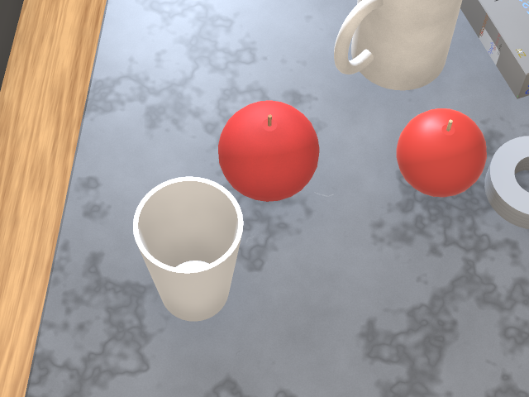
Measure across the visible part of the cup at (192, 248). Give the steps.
Real size ≈ 6.2 cm
Edge pixels: (134, 235), (235, 258)
Size in the image = sqrt((235 - 134)^2 + (258 - 235)^2) = 104 px
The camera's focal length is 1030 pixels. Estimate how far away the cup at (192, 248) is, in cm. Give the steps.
Depth = focal length * real size / size in the image = 1030 * 6.2 / 104 = 61.4 cm
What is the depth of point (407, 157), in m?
0.700
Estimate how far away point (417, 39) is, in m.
0.726
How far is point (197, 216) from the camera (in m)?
0.657
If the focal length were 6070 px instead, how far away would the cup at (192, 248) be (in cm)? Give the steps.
Depth = focal length * real size / size in the image = 6070 * 6.2 / 104 = 361.9 cm
